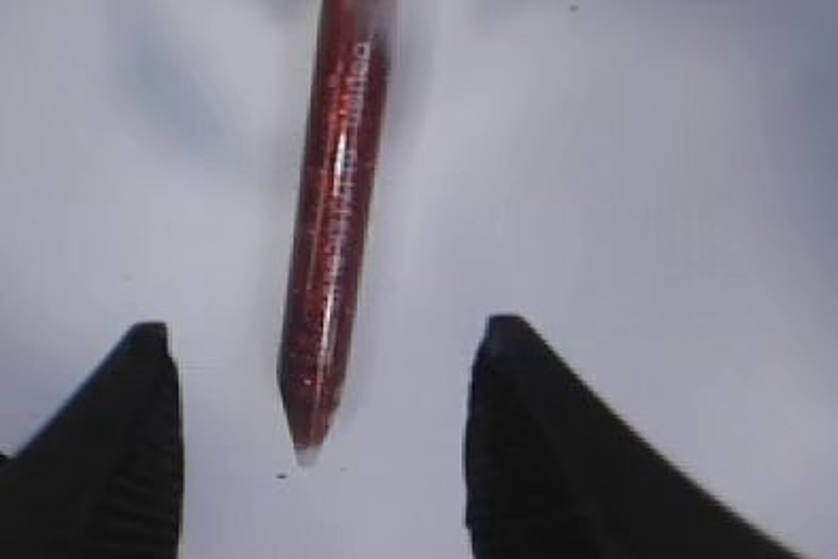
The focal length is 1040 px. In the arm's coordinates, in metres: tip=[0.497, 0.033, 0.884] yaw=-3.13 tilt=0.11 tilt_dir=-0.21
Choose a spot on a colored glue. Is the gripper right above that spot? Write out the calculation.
Colored glue: pixel (345, 149)
Spot straight below the gripper: (356, 102)
Offset right in the picture: about -0.002 m
Offset up in the picture: about -0.010 m
Picture right, in the arm's axes = (cos(yaw), sin(yaw)) = (cos(-3.13), sin(-3.13)) = (-1.000, -0.012)
Picture up, in the arm's axes = (-sin(yaw), cos(yaw)) = (0.012, -1.000)
Move = offset right * picture right + offset up * picture up = -0.002 * (-1.000, -0.012) + (-0.010) * (0.012, -1.000) = (0.002, 0.010) m
Target = tip + move = (0.497, 0.033) + (0.002, 0.010) = (0.499, 0.043) m
Length of the move = sqrt(0.002^2 + 0.010^2) = 0.010 m
Lined up (within 0.02 m)? 0.010 < 0.02, so yes
